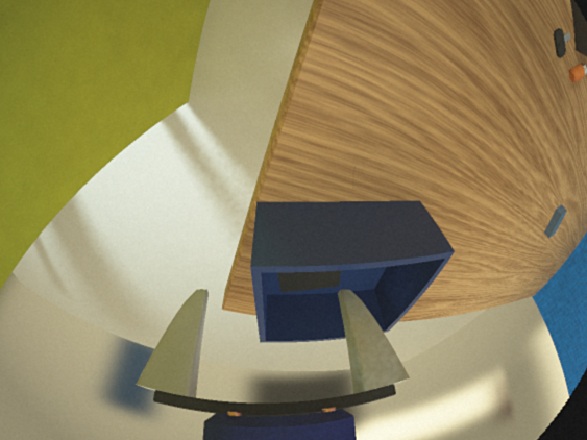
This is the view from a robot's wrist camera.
Exercise: find the lateral displacement from the fingertips to the bin at x=339, y=248. In meters, please.

Right by 0.032 m

Under 0.2 m from my fingertips to the surface at x=49, y=187?

No

What distance along the pointing axis separates the jaws from the bin at x=339, y=248? In meters, please.

About 0.009 m

In this wrist-cam shot, is the surface at x=339, y=30 right of the fingers?

Yes

depth from camera for the surface at x=339, y=30
In meters, please.

About 0.085 m

